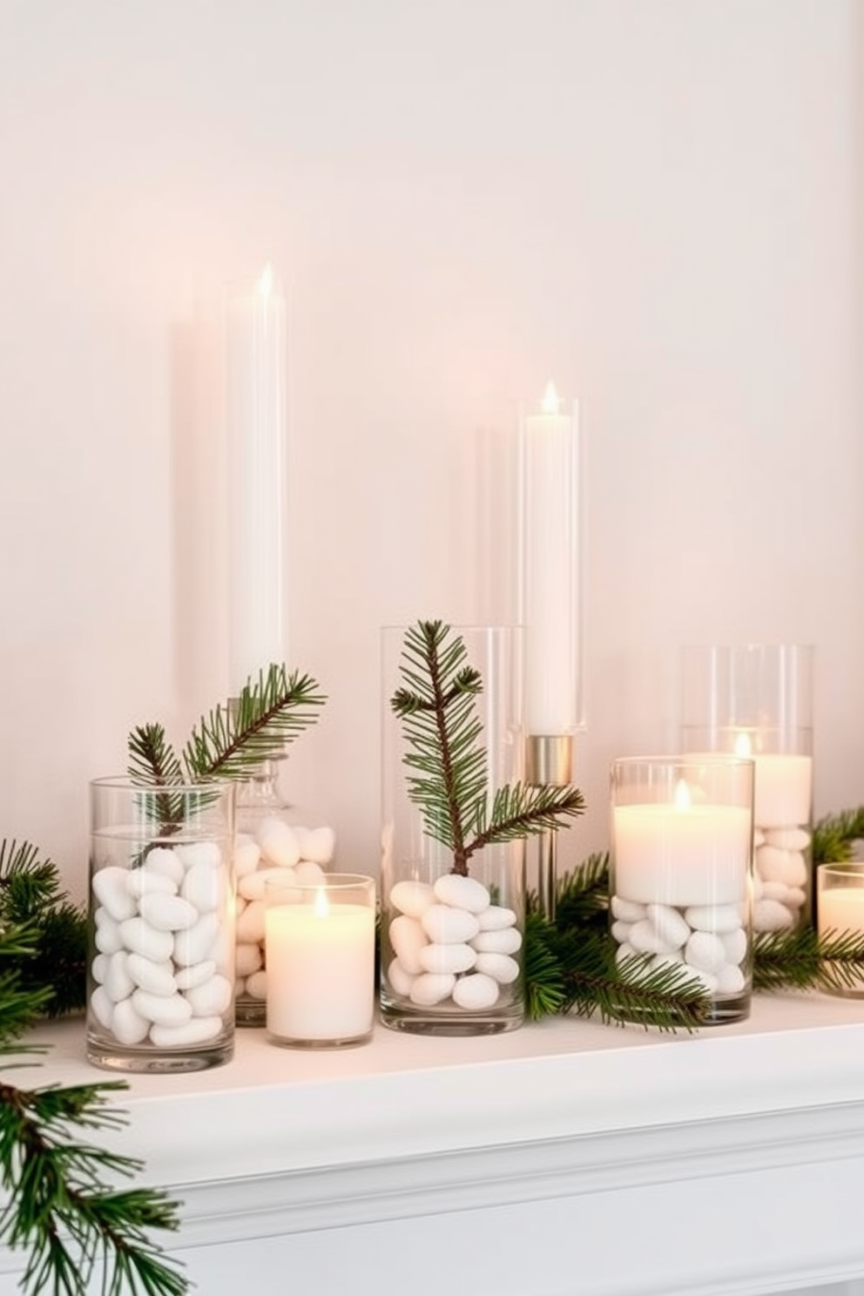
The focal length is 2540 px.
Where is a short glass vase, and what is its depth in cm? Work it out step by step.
Pixel: (159, 926)
Edges: (159, 1070), (162, 788)
Apparent span = √((162 - 159)² + (1070 - 788)²) = 282 px
Physical span ≈ 14.8 cm
Depth = focal length × physical span / apparent span = 2540 × 14.8 / 282 = 133.3 cm
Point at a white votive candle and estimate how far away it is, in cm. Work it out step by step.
Pixel: (320, 961)
Edges: (315, 1045), (326, 876)
Apparent span = √((326 - 315)² + (1045 - 876)²) = 169 px
Physical span ≈ 9.2 cm
Depth = focal length × physical span / apparent span = 2540 × 9.2 / 169 = 138.3 cm
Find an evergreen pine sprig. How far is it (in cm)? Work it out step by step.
Pixel: (460, 753)
Edges: (406, 634), (504, 841)
Apparent span = √((504 - 406)² + (841 - 634)²) = 229 px
Physical span ≈ 12.8 cm
Depth = focal length × physical span / apparent span = 2540 × 12.8 / 229 = 142.0 cm
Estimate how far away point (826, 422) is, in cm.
176.8
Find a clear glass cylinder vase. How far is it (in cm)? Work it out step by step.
Pixel: (430, 840)
Edges: (449, 1035), (454, 630)
Apparent span = √((454 - 449)² + (1035 - 630)²) = 405 px
Physical span ≈ 22.6 cm
Depth = focal length × physical span / apparent span = 2540 × 22.6 / 405 = 141.7 cm
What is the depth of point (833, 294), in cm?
176.5
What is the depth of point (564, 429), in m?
1.56
